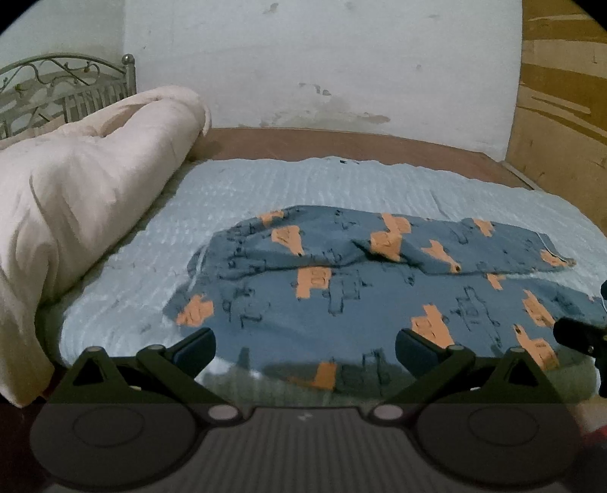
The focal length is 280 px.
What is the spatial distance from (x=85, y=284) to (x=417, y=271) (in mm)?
475

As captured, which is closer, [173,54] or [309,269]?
[309,269]

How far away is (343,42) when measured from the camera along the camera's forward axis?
1137mm

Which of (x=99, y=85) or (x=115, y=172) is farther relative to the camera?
(x=99, y=85)

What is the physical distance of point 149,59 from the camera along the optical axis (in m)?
1.203

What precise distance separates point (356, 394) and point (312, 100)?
1544 mm

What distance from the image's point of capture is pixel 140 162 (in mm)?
434

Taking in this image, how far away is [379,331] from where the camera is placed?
279mm

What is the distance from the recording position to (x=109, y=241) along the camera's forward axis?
0.349 metres

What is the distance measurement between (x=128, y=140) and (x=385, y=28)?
1389 millimetres

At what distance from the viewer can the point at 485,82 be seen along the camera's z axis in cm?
111.8

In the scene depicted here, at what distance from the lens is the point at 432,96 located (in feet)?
4.099

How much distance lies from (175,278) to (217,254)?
7.1 cm

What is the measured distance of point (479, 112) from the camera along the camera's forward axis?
4.067 ft

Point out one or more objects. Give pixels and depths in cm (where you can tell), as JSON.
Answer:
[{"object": "light blue mattress", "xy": [304, 185], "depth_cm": 62.4}, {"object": "wooden panel", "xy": [562, 114]}, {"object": "metal headboard", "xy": [63, 90]}, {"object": "rolled cream duvet", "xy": [76, 212], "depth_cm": 27.7}, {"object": "white stained wall", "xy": [323, 63], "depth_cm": 123.1}]

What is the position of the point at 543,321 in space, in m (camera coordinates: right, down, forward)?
(0.335, 0.080, 0.289)

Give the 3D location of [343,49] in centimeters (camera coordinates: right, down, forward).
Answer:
(19.0, -114.6, 116.7)

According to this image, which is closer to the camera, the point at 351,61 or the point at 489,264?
the point at 489,264
